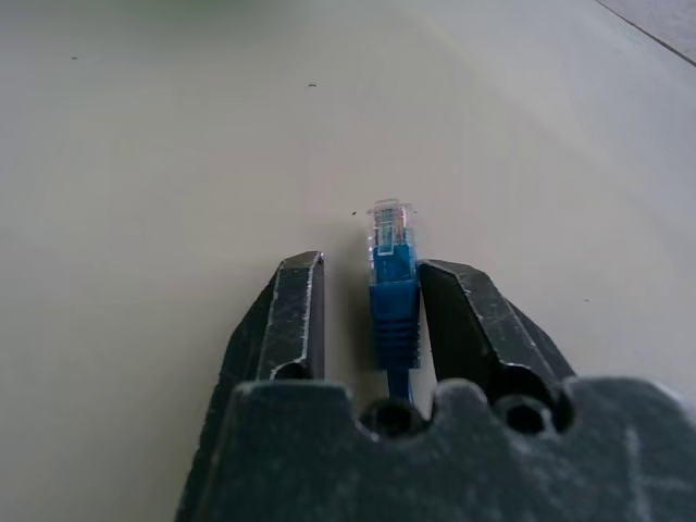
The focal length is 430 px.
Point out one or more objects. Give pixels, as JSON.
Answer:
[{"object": "blue cable", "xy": [393, 285]}]

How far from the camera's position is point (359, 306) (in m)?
0.10

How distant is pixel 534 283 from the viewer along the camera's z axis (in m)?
0.10

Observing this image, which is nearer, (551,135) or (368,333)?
(368,333)

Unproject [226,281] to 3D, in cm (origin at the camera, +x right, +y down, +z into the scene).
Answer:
(-2.6, 0.5, 9.8)

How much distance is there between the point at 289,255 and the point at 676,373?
0.10 meters

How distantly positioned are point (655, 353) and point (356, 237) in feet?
0.26

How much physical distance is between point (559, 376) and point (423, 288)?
0.144ft

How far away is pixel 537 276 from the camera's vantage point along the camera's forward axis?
0.10m

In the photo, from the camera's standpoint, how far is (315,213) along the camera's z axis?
0.11 metres

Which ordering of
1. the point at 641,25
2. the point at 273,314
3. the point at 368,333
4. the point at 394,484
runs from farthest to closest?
1. the point at 641,25
2. the point at 368,333
3. the point at 273,314
4. the point at 394,484

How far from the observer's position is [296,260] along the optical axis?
10.1cm

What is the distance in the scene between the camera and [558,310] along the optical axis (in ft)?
0.33

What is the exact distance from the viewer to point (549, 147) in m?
0.13

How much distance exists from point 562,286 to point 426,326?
35 millimetres

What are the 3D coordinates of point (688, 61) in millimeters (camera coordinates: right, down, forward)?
(131, -75, 160)

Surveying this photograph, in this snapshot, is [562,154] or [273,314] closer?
[273,314]

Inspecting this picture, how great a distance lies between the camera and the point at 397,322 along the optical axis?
99 millimetres
